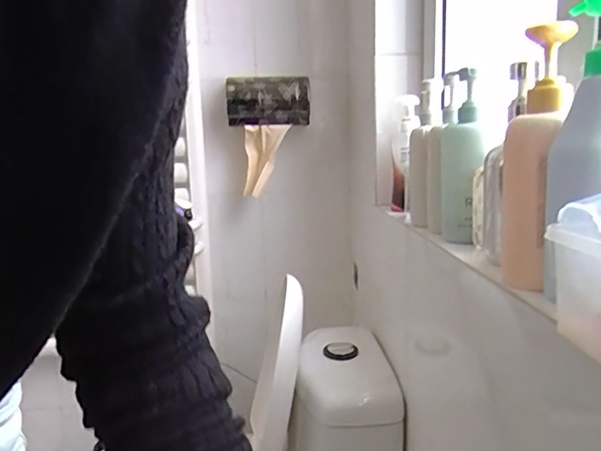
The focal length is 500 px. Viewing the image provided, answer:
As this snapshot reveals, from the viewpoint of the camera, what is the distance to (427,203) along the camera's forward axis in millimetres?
685

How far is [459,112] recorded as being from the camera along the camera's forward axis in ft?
2.002

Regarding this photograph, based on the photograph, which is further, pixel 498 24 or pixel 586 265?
pixel 498 24

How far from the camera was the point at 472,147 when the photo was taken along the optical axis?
579 mm

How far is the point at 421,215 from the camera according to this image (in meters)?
0.710

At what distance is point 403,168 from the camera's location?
0.837 metres

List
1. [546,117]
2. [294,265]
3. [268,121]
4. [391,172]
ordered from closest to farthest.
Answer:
[546,117] → [391,172] → [268,121] → [294,265]

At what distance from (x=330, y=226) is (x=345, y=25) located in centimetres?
49.1

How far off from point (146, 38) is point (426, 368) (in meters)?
0.684

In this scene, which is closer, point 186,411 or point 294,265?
point 186,411

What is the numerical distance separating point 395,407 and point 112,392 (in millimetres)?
581

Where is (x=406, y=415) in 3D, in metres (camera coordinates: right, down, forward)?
(0.165, 0.297, 0.772)

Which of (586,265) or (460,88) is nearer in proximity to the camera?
(586,265)

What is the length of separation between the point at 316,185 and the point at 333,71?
0.298 m

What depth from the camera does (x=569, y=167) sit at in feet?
1.255

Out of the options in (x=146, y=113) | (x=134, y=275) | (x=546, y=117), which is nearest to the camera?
(x=146, y=113)

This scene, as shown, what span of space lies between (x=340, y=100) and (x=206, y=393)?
1034 mm

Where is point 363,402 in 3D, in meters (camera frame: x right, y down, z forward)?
(0.106, 0.295, 0.828)

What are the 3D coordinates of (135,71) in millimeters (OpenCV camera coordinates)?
(-69, -65, 207)

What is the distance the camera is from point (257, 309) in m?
1.331

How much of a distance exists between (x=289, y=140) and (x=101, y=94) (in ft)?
3.920

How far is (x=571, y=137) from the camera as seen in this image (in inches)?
14.62

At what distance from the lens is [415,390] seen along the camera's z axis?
0.773 meters
